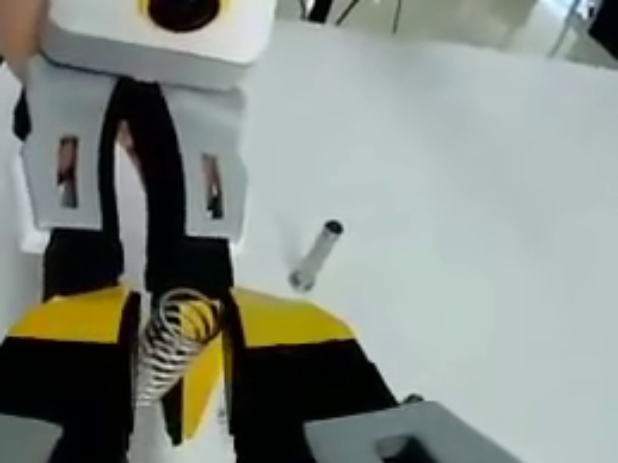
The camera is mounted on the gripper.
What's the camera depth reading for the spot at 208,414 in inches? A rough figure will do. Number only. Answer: 10
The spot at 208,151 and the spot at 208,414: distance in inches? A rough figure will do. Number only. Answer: 6
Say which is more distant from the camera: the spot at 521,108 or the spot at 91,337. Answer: spot at 521,108
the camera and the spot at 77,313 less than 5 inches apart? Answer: yes
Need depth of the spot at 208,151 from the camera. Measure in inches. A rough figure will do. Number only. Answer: 7
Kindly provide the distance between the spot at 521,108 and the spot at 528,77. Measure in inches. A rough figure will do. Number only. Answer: 6
